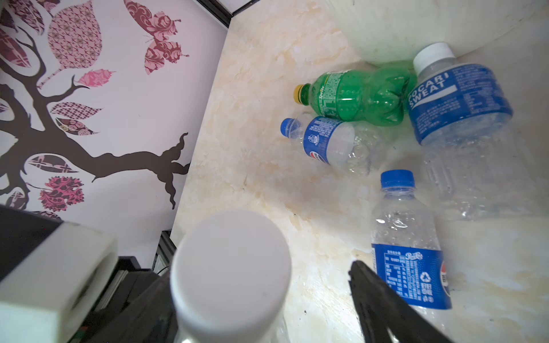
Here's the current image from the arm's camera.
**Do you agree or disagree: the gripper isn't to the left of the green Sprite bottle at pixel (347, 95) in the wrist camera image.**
Disagree.

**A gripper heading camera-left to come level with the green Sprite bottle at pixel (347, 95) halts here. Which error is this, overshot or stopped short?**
Overshot.

